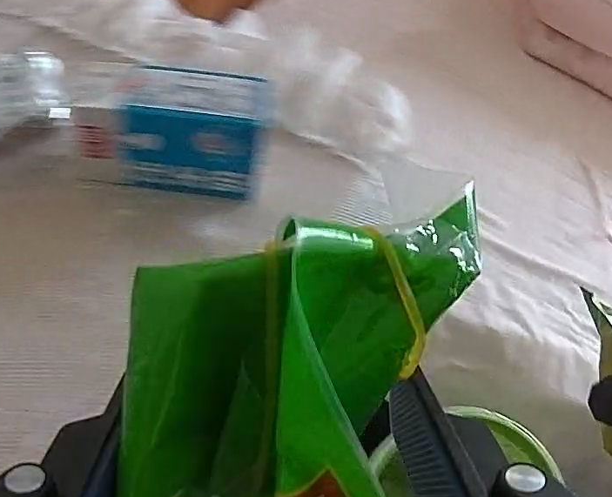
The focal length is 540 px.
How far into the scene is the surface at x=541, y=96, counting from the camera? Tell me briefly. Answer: The range from the camera to the surface at x=541, y=96 is 108.3 cm.
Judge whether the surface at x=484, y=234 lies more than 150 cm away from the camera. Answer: no
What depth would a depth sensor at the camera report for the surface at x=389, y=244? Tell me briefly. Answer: The camera is separated from the surface at x=389, y=244 by 9.6 cm.
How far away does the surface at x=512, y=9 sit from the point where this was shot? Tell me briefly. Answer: The camera is separated from the surface at x=512, y=9 by 132.6 cm.
